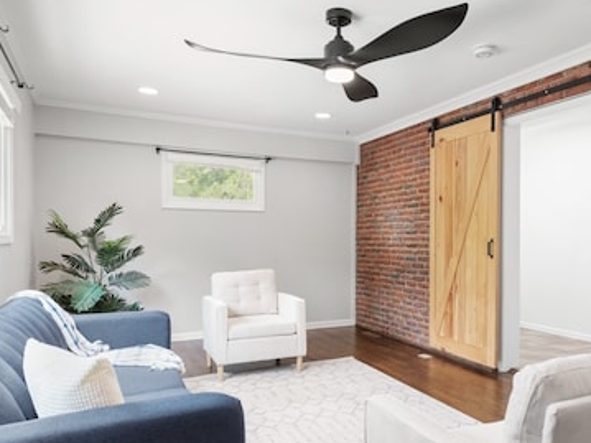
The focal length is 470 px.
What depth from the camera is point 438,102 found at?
14.5ft

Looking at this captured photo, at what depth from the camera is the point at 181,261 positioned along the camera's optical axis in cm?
538

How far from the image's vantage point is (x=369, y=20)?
277 centimetres

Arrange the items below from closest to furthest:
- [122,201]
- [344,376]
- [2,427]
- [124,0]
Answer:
1. [2,427]
2. [124,0]
3. [344,376]
4. [122,201]

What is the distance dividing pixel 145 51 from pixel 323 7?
1.48m

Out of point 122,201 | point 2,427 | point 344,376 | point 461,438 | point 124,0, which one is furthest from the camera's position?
point 122,201

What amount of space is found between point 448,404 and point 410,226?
226cm

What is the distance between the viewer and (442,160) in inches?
176

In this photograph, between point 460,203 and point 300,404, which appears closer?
point 300,404

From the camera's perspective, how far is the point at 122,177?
17.1 ft

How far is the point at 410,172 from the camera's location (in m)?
4.97

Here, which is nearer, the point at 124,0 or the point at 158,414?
the point at 158,414

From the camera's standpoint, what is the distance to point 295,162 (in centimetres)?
589

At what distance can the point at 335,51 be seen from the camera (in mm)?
2641

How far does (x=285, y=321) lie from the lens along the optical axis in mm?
4018

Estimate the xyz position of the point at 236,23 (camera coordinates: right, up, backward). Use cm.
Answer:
(-34, 119, -295)

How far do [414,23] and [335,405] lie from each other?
2.41 m

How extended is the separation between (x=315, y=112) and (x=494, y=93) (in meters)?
1.83

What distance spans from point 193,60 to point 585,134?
4215 millimetres

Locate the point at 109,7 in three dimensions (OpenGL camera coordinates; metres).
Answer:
(-1.03, 1.22, -2.88)

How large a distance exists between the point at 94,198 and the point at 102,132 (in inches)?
26.7

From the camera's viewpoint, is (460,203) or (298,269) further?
(298,269)

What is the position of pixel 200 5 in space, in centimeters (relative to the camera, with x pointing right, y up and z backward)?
(-51, 121, -277)
